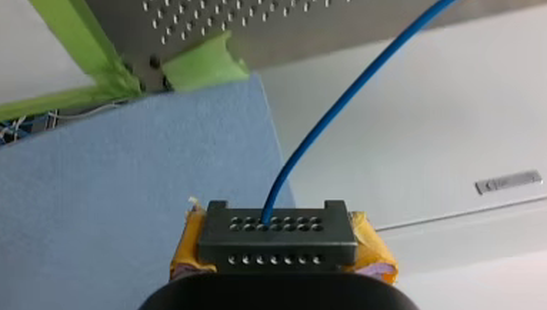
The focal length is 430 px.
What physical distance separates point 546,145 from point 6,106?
2.936 ft

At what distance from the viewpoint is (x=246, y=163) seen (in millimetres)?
585

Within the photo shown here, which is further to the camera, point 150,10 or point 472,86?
point 472,86

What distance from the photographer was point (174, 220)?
619 millimetres

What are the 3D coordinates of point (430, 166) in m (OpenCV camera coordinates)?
(0.309, 0.023, 0.852)

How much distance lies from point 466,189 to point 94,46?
0.690m

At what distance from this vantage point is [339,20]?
427 mm

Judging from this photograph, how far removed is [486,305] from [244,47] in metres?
0.815

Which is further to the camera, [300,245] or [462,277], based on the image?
[462,277]

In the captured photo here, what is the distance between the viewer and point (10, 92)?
457mm

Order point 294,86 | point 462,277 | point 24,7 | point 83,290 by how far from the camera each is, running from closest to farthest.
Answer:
point 24,7, point 83,290, point 294,86, point 462,277

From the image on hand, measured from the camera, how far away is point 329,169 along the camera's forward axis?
2.910 feet

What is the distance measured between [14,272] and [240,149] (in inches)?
14.43

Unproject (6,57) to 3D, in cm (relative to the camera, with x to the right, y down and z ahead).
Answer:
(-25.9, -9.4, 41.8)

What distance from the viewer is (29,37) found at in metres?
0.401

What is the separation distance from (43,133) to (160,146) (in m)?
0.126

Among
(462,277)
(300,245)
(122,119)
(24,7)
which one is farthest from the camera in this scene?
(462,277)

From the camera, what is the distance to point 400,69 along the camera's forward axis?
38.26 inches

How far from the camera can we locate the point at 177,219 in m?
0.616

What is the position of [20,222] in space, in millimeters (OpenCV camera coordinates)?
(-320, 85, 542)

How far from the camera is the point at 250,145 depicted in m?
0.564

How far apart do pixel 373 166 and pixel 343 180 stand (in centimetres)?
6.8

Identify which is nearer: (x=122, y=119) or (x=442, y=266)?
(x=122, y=119)
